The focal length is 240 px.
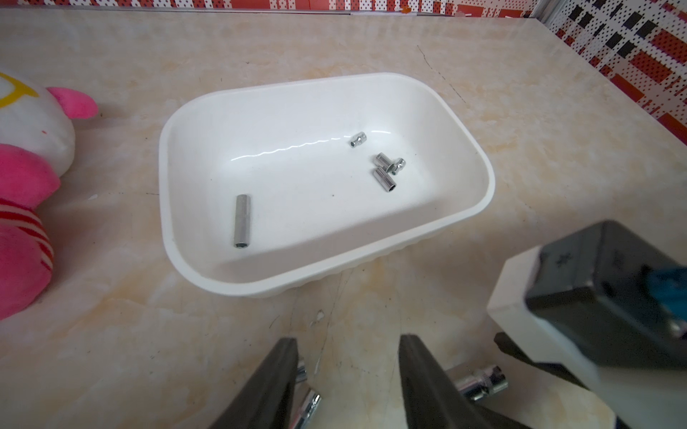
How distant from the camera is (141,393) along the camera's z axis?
15.4cm

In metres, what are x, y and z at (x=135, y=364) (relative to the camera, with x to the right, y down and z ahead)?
(-0.142, 0.096, 0.161)

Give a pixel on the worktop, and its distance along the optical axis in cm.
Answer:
[149, 335], 16.9 cm

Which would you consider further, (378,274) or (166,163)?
(378,274)

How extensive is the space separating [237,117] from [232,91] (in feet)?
0.07

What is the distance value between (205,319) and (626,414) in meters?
0.22

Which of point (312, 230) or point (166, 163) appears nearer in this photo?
point (166, 163)

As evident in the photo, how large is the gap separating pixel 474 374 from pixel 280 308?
6.21 inches

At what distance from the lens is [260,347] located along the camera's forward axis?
0.17 m

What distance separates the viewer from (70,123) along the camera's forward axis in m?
0.20

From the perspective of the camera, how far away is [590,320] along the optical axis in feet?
0.24

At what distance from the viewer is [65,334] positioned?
0.16 meters

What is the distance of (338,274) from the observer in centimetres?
20.9

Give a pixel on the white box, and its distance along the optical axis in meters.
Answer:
[486, 185], 0.196 meters

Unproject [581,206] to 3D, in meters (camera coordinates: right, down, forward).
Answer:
(0.283, -0.006, 0.291)

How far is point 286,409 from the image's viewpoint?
0.08 m

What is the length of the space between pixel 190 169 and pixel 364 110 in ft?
0.59

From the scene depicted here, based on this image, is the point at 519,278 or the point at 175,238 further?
the point at 175,238

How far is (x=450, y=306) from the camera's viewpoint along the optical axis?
0.21 m
